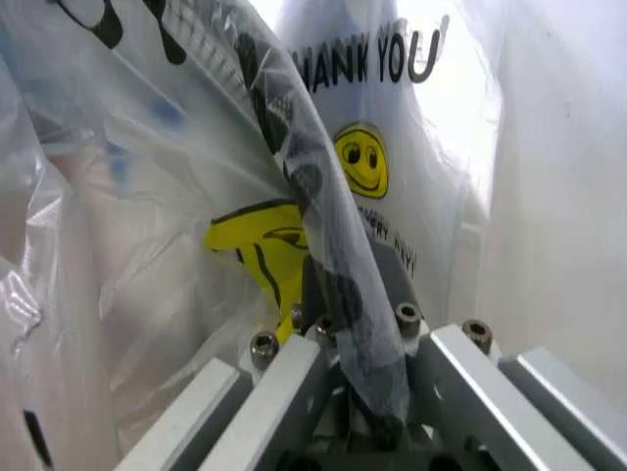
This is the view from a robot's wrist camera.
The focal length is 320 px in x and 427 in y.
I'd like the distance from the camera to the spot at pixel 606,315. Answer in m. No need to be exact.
Approx. 0.30 meters

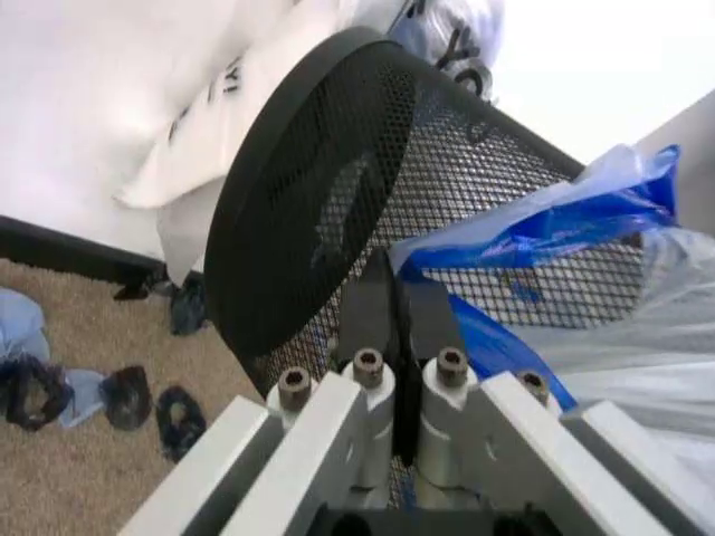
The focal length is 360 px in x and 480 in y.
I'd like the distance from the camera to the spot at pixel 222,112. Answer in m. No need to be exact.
Approx. 0.31 meters

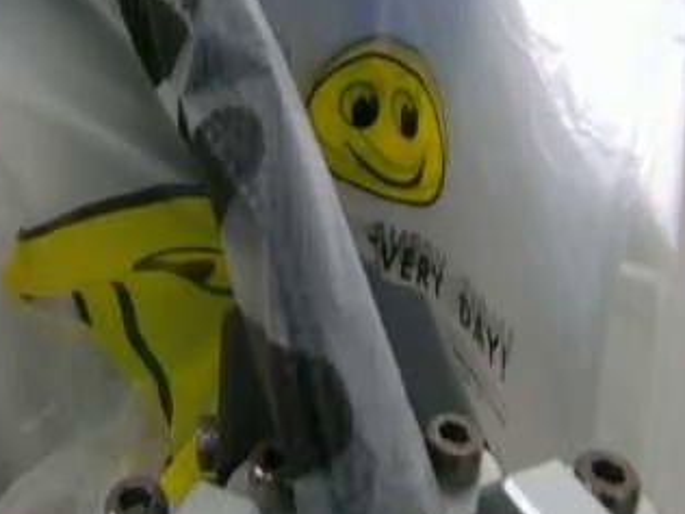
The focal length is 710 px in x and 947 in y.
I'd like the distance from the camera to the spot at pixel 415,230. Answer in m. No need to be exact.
Approx. 0.38 meters

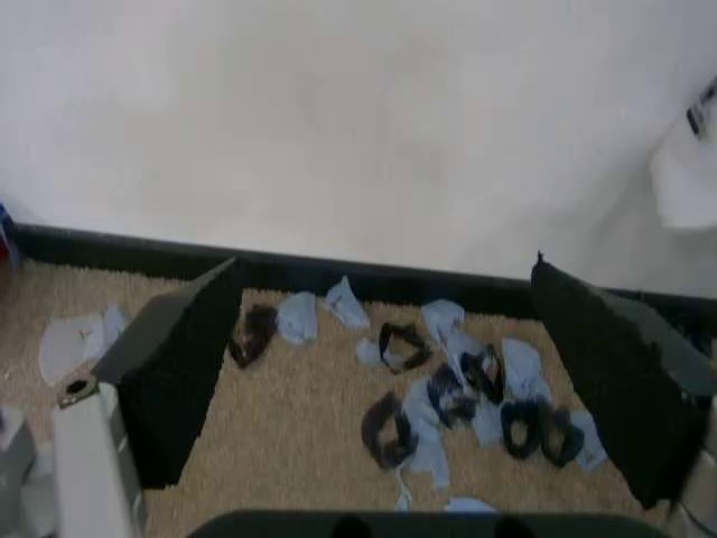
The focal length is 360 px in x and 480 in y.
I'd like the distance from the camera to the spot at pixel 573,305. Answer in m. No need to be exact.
Approx. 0.10 meters

